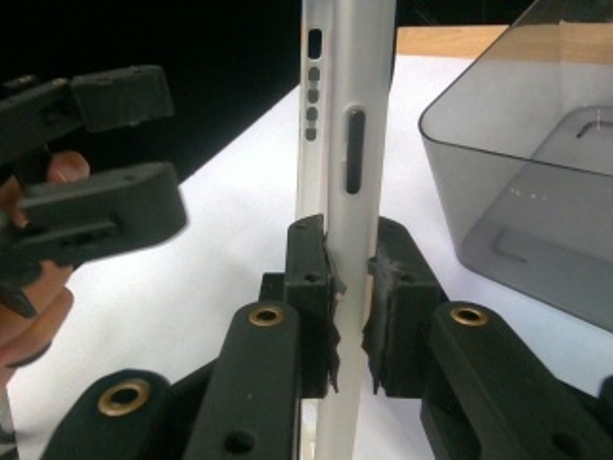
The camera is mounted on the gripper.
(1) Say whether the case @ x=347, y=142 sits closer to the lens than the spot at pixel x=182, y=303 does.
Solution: yes
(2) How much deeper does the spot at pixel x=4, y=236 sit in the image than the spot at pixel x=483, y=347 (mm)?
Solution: approx. 41 millimetres
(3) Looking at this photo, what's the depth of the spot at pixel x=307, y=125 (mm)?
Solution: approx. 167 millimetres
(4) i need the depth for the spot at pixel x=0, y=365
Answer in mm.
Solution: approx. 188 millimetres
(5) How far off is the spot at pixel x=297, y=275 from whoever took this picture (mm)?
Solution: approx. 79 millimetres
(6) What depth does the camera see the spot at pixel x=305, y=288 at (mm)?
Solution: approx. 76 millimetres
